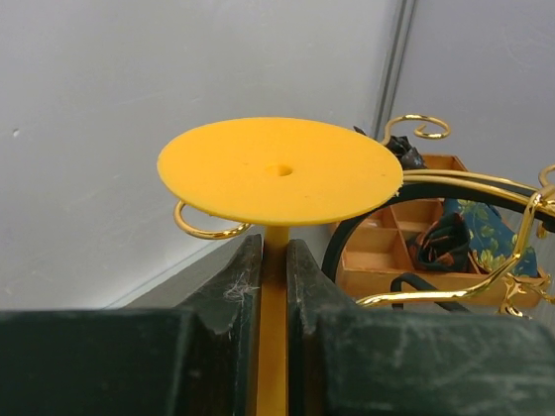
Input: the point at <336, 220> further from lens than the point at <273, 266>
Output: no
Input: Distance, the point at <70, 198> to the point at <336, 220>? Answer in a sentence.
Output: From the point at <70, 198> to the point at <336, 220> it is 37.3 cm.
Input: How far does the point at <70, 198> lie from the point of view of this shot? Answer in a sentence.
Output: The camera sees the point at <70, 198> at a depth of 39.5 cm.
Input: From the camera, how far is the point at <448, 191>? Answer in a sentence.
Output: Relative to the camera, the point at <448, 191> sits at a depth of 21.6 cm.
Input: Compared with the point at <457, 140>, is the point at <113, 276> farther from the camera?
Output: no
